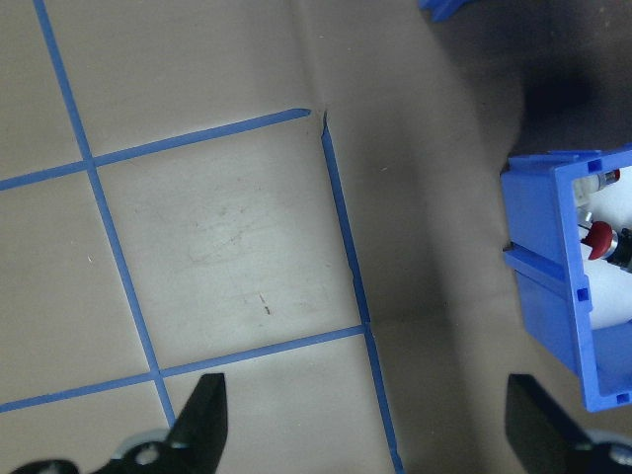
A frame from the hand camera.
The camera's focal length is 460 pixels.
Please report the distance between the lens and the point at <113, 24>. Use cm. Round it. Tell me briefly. The distance from the camera to the point at <113, 24> is 44 centimetres.
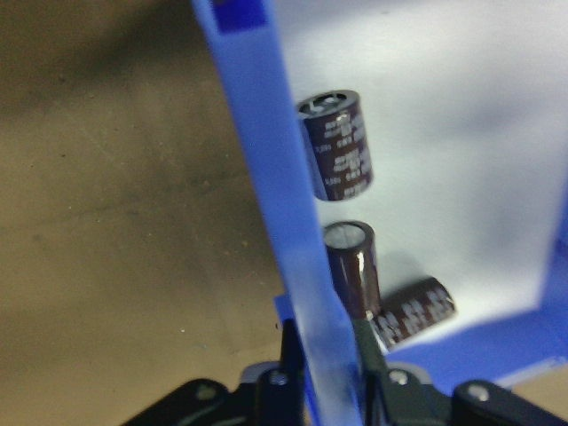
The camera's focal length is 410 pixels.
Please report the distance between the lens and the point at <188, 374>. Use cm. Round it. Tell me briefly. The distance from the camera to the point at <188, 374> is 32 centimetres.
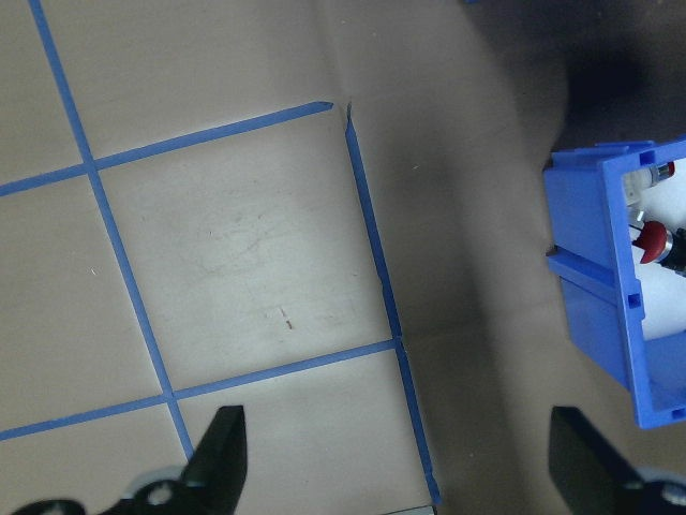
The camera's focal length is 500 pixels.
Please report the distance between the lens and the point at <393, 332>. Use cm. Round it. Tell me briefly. The distance from the camera to the point at <393, 332> is 49 centimetres.
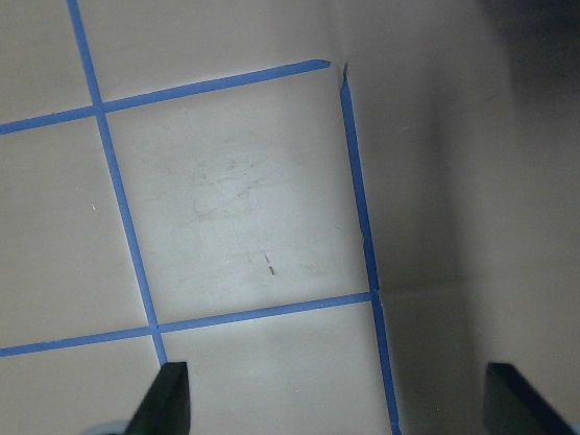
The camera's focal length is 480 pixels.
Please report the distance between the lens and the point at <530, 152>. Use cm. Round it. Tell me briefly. The distance from the camera to the point at <530, 152> is 46 centimetres.
